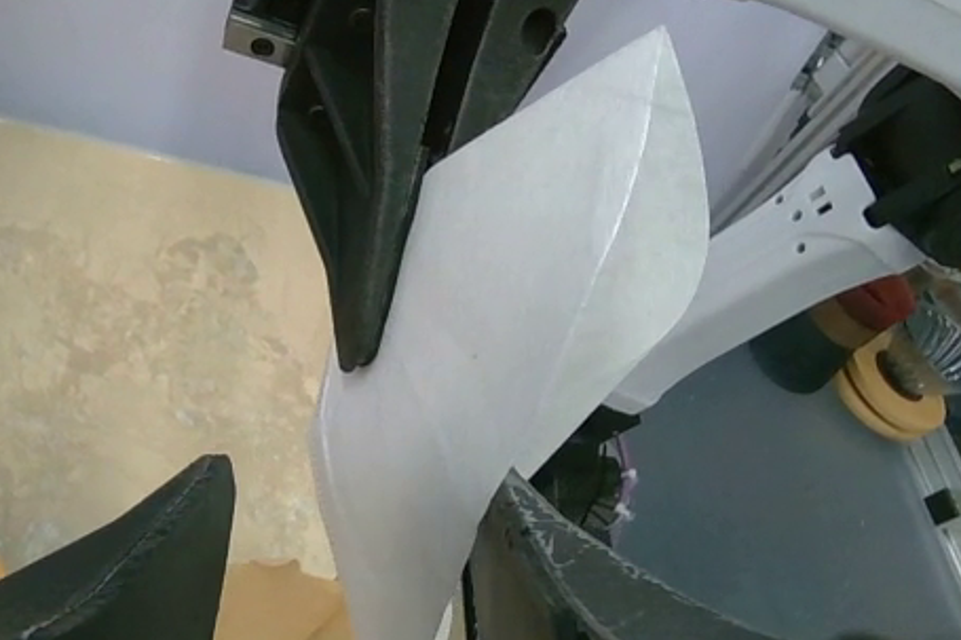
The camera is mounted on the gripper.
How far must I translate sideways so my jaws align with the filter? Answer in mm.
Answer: right: 29 millimeters
